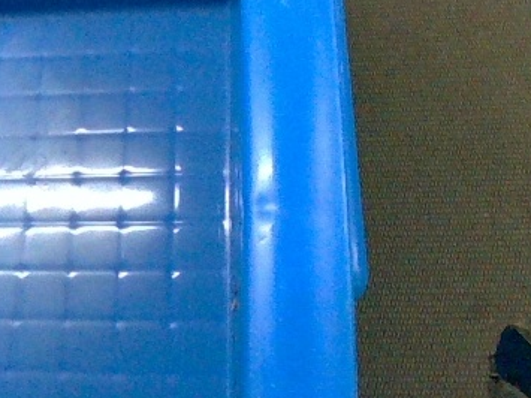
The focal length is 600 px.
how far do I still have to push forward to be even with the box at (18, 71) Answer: 19.9 cm.
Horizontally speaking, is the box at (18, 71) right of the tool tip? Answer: No
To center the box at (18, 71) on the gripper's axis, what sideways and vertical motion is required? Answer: 8.8 cm left, then 2.4 cm down.
